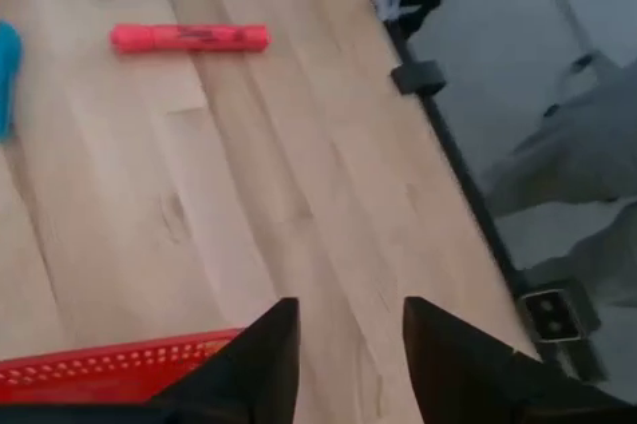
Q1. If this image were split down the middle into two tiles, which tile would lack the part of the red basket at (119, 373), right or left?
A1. right

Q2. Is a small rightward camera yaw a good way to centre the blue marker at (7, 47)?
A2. no

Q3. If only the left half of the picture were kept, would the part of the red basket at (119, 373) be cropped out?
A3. no

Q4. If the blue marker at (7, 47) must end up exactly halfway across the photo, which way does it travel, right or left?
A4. right

